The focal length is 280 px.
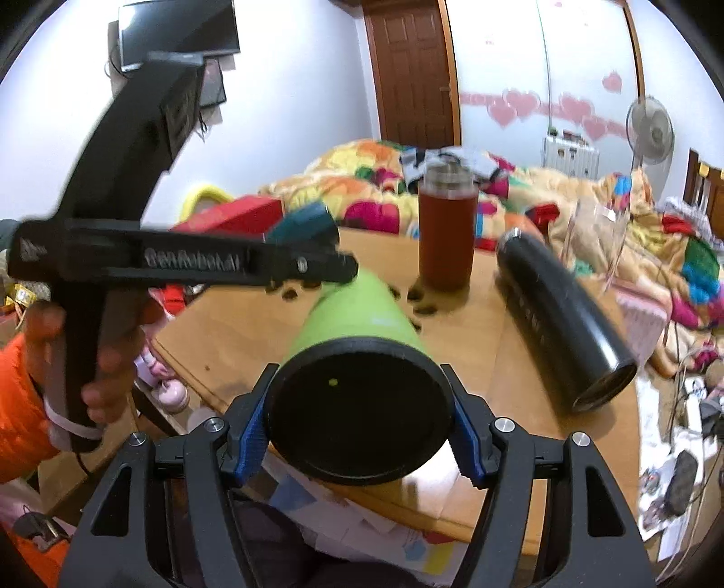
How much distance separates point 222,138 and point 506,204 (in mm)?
1445

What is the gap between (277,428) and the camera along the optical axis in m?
0.085

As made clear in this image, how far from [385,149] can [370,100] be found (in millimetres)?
1970

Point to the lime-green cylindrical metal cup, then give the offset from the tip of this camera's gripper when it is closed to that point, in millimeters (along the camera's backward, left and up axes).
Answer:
(358,361), offset (47, 0, 18)

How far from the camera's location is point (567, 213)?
0.476 m

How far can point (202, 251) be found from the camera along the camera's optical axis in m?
0.086

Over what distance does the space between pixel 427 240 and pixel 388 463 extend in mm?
227

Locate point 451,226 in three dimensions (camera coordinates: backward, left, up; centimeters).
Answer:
(-24.9, -9.2, 7.0)

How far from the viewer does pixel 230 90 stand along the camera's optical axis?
1137 mm

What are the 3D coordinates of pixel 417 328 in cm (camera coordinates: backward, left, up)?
(-25.5, -5.8, -2.6)

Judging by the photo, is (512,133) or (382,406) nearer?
(382,406)

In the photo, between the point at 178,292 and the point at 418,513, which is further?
the point at 178,292

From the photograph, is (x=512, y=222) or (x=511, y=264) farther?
(x=512, y=222)

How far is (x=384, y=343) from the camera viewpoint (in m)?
0.081

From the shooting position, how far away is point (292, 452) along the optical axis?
0.288ft

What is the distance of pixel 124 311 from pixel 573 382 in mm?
275

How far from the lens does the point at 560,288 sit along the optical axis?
7.50 inches

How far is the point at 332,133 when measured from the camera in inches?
81.49
